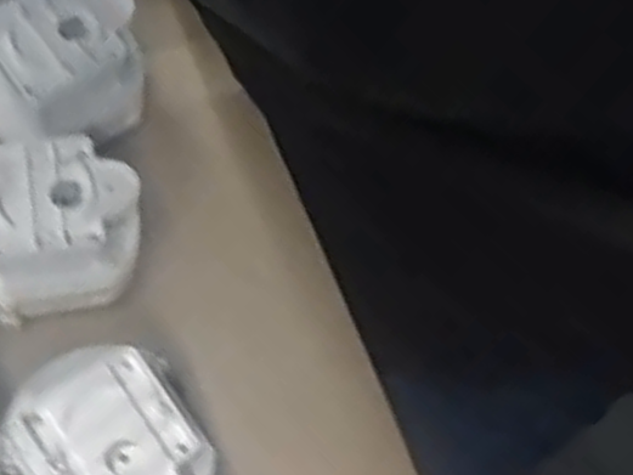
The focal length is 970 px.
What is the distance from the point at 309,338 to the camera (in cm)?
37.4

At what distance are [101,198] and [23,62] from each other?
6.4 centimetres

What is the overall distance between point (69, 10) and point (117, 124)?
0.156 feet

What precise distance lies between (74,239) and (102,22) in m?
0.090

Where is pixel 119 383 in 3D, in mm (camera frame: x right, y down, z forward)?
(-63, 47, 307)

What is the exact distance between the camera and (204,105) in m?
0.413

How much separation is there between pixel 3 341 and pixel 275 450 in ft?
0.355

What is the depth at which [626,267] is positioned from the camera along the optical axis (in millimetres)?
263

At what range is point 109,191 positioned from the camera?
1.104 feet

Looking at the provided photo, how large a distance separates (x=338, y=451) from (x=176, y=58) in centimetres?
18.3

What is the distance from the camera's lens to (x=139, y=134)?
1.322 feet

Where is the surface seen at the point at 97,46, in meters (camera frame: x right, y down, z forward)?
(-0.082, -0.072, 0.362)

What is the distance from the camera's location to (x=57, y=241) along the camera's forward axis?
1.069 feet

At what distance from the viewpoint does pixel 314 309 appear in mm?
379

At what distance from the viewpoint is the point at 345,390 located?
0.366 m

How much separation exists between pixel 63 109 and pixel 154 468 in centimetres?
14.3

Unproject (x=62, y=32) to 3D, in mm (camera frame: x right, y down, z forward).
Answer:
(-96, -77, 361)

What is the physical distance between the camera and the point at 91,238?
0.330 meters
